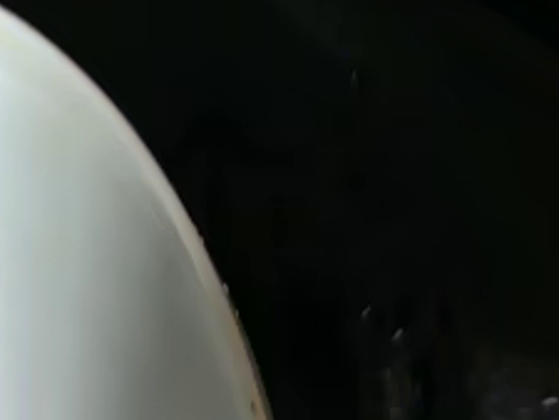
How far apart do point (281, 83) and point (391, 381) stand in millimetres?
66

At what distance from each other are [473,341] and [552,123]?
1.90 inches

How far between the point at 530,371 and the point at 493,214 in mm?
33

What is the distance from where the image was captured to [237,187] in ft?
0.556

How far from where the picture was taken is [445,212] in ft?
0.549

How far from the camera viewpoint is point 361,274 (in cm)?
16.6

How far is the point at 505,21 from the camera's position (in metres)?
0.171

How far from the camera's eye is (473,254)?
166mm

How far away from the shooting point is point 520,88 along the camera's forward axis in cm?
17.1

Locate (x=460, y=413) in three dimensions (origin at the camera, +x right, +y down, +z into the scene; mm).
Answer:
(37, 41, 161)

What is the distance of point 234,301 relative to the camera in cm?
16.6

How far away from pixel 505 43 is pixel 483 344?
63 millimetres

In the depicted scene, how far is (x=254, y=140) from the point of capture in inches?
6.72

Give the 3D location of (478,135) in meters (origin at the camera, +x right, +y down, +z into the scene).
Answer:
(0.041, -0.015, 0.170)

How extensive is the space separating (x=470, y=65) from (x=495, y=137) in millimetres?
16

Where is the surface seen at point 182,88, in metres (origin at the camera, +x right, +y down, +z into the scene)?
(-0.021, -0.026, 0.173)

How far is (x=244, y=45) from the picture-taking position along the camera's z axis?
0.174m
